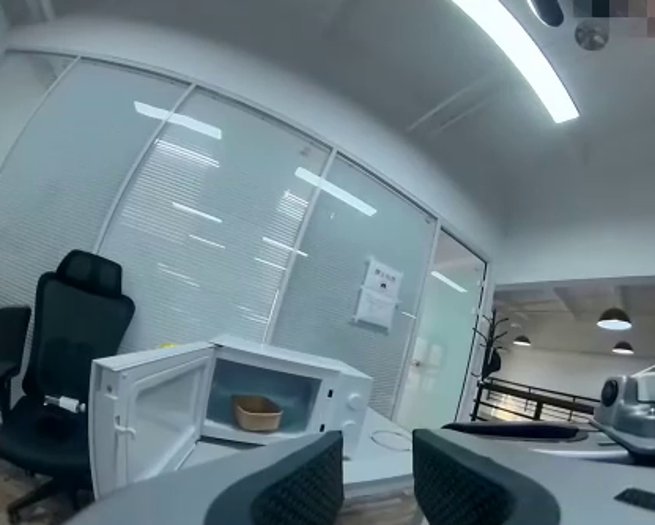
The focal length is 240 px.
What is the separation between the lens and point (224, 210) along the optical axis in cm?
139.3

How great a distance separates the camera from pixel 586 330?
2308mm

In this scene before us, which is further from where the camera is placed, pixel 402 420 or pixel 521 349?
pixel 521 349

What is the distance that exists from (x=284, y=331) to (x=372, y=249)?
842mm

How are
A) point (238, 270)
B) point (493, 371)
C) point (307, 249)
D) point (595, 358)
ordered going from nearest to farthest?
1. point (238, 270)
2. point (307, 249)
3. point (493, 371)
4. point (595, 358)

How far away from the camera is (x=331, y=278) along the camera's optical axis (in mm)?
1562

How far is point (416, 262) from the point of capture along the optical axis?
186.7 cm

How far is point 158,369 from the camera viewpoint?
0.28 metres

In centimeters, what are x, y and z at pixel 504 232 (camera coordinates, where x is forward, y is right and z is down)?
(245.0, 211.7, -46.5)

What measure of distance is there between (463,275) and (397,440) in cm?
193.0

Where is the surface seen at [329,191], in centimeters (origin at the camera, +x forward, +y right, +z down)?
(167.5, 0.9, -49.0)

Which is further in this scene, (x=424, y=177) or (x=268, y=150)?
(x=424, y=177)

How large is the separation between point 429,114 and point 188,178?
72.83 inches

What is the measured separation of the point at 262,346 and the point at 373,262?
1.15 metres

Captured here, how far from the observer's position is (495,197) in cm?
249.5

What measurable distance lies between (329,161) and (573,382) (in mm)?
4533

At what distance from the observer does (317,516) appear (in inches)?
2.21

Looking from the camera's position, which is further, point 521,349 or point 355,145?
point 521,349

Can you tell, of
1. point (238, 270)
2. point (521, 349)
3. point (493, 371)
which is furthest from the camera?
point (521, 349)

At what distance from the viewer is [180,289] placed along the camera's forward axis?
122.8cm

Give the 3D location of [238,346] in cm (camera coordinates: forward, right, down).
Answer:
(59.5, -23.9, 20.9)

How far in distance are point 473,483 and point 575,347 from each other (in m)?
4.62

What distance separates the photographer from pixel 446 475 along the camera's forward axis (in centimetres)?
5.2
